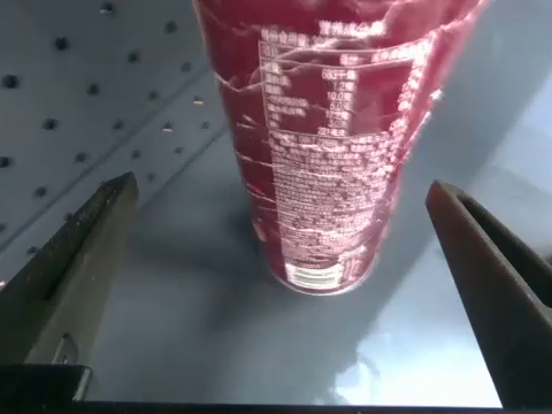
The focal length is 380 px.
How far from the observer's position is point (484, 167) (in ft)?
0.810

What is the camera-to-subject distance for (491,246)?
0.325 ft

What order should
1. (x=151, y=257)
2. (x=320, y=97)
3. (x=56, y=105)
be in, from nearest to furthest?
(x=320, y=97), (x=56, y=105), (x=151, y=257)

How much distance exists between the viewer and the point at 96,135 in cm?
18.5

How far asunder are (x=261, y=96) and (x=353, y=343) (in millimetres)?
146

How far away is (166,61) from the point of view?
0.195 m

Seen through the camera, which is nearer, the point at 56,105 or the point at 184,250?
the point at 56,105

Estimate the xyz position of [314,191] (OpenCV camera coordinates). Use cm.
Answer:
(1.2, -0.5, 12.5)

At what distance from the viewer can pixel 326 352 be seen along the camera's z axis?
195mm

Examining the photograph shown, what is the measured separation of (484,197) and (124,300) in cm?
22.4

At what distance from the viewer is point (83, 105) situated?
0.171 m

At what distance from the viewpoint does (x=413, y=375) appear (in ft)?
0.616

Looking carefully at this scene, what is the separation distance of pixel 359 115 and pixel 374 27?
24 mm

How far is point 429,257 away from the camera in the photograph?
0.219 metres

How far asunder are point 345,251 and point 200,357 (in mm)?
100

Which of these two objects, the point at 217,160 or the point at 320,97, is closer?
the point at 320,97

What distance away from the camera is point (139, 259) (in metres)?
0.224

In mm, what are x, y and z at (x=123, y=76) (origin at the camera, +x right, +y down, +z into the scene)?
(-75, -64, 180)

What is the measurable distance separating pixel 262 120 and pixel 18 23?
4.11 inches

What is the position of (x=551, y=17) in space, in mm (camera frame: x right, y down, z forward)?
(218, -150, 313)

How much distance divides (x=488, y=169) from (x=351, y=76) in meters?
0.196

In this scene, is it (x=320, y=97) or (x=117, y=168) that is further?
(x=117, y=168)

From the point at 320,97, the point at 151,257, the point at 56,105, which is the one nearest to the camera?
the point at 320,97
